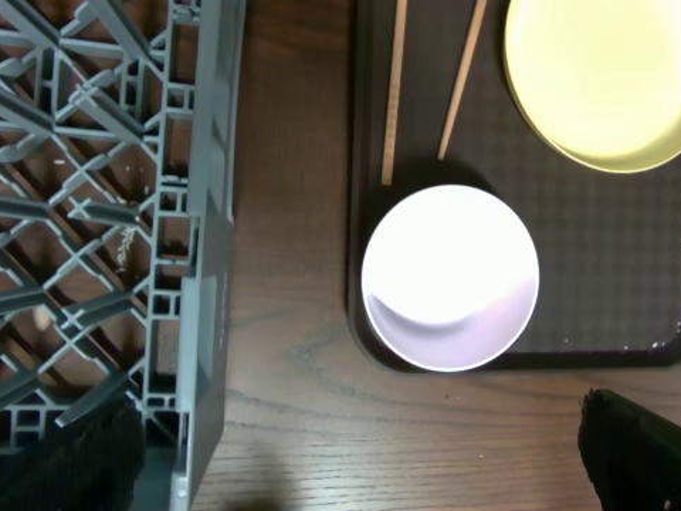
With depth held fixed, what translation aligns the gripper with the grey dish rack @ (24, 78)?
(1) right: 20.4 centimeters, down: 4.7 centimeters
(2) left: 20.4 centimeters, down: 4.7 centimeters
(3) right: 20.4 centimeters, up: 4.7 centimeters
(4) left: 20.4 centimeters, up: 4.7 centimeters
(4) left: 20.4 centimeters, up: 4.7 centimeters
With depth held fixed, what translation aligns the gripper with the yellow plate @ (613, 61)?
(1) right: 20.5 centimeters, down: 5.2 centimeters
(2) left: 20.5 centimeters, down: 5.2 centimeters
(3) right: 20.5 centimeters, up: 5.2 centimeters
(4) left: 20.5 centimeters, up: 5.2 centimeters
(3) right: 20.5 centimeters, up: 5.2 centimeters
what is distance of the grey dish rack to the camera
(1) 28.2 centimeters
(2) 60.3 centimeters
(1) 28.2 centimeters
Question for the scene: gripper goes 43 centimeters ahead in its facing direction — is the yellow plate still beyond it?
(1) No
(2) Yes
(1) No
